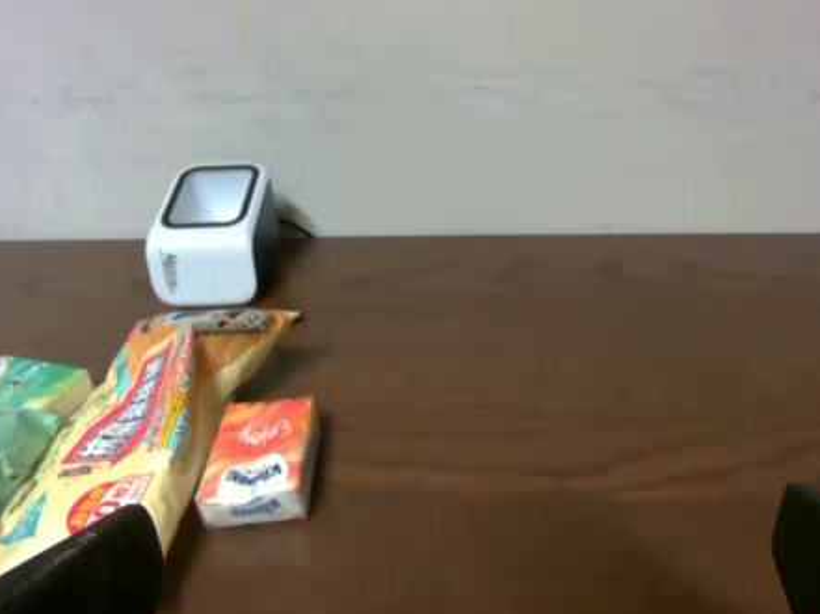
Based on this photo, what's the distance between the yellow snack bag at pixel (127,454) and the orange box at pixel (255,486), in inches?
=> Around 2.6 inches, point to point.
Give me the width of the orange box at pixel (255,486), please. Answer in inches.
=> Around 2.1 inches, I'd say.
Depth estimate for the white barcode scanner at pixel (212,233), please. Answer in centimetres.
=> Close to 48.1 centimetres.
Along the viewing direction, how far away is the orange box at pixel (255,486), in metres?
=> 0.293 metres.
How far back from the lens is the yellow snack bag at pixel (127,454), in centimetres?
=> Approximately 29.8 centimetres.
